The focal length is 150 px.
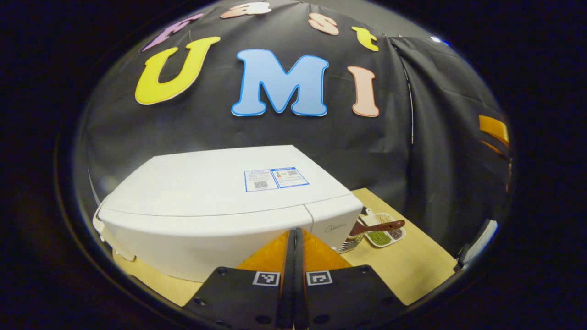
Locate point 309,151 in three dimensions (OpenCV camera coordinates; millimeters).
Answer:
(65, -70, 572)

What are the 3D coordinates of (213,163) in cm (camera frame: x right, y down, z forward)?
(-15.4, -0.9, 25.3)

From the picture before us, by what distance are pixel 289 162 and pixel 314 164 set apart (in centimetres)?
4.7

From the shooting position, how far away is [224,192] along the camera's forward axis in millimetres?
174

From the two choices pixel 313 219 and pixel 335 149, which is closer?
pixel 313 219

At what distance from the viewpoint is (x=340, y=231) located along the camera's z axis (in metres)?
0.18

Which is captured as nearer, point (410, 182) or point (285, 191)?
point (285, 191)

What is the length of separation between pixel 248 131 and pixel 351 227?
44.4 centimetres

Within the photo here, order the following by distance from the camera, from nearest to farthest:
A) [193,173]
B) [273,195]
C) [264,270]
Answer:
[264,270] → [273,195] → [193,173]

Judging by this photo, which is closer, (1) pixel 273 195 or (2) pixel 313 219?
(2) pixel 313 219

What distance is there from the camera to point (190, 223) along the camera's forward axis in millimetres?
116

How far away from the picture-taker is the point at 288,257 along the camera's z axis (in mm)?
88

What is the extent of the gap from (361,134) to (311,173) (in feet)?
1.64

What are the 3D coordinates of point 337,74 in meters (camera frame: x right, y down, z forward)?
(0.188, -0.447, 0.477)

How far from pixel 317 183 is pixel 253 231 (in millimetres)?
121

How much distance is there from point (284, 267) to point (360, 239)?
35.2 centimetres

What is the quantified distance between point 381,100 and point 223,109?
2.377 ft

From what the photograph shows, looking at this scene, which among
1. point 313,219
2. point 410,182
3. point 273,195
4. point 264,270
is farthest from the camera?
point 410,182

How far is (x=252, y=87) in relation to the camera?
1.345 ft

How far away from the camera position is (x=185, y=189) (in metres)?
0.17

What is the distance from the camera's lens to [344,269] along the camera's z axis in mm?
62

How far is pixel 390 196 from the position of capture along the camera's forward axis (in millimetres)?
733

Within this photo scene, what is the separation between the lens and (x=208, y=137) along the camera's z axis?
43.2 cm
